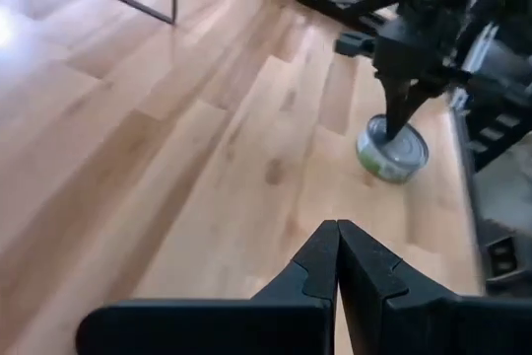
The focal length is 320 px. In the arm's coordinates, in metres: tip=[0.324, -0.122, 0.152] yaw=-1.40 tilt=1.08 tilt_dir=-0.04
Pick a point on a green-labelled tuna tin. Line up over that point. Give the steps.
Green-labelled tuna tin: pixel (392, 159)
Where the gripper would land: (243, 343)
Gap right in the image ≈ 0.141 m
Gap up in the image ≈ 0.202 m
Image right, in the arm's axes = (cos(yaw), sin(yaw)) = (cos(-1.40), sin(-1.40)) = (0.170, -0.985)
Image up, in the arm's axes = (-sin(yaw), cos(yaw)) = (0.985, 0.170)
Move = gap right × image right + gap up × image up = 0.141 × (0.170, -0.985) + 0.202 × (0.985, 0.170) = (0.223, -0.105) m
New position = tip + move = (0.324, -0.122) + (0.223, -0.105) = (0.547, -0.227) m
Distance to move = √(0.223² + (-0.105)²) = 0.246 m
Lined up to begin with (within 0.02 m)? 0.246 ≥ 0.02, so no
